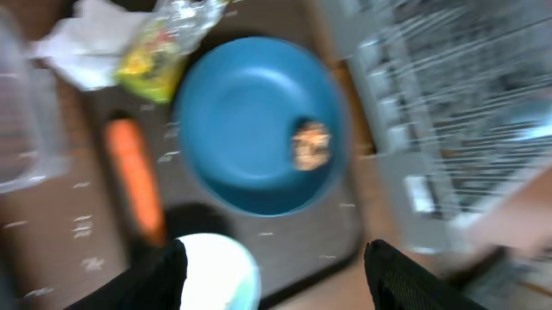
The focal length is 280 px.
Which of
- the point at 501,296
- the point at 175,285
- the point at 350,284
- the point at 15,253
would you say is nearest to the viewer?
the point at 175,285

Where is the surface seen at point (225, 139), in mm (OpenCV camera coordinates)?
(-63, -20, 336)

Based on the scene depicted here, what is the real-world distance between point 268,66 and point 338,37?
0.123 meters

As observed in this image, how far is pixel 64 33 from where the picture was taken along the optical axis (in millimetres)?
255

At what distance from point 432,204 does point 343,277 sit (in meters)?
0.156

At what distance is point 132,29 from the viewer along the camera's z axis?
0.292 meters

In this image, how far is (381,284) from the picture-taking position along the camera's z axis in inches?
3.33

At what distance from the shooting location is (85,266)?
0.278 meters

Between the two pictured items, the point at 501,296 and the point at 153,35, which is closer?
the point at 153,35

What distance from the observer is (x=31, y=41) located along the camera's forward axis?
273mm

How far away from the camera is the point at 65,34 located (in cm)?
25.5

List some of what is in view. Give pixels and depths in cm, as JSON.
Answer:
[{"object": "white bowl", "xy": [219, 275], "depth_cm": 31.7}, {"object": "white tissue", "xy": [82, 52], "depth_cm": 26.7}, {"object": "foil wrapper", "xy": [164, 43], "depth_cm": 30.5}, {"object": "orange carrot", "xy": [138, 176], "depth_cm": 28.0}, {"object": "dark-blue plate", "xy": [250, 120], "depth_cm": 35.0}]

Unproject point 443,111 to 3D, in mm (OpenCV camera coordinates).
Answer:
(282, -75, 474)

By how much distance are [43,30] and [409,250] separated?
0.541 meters

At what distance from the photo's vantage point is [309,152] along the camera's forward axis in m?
0.353

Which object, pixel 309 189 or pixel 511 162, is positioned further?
pixel 511 162

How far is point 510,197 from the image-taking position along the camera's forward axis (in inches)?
21.70

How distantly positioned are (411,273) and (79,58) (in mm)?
322
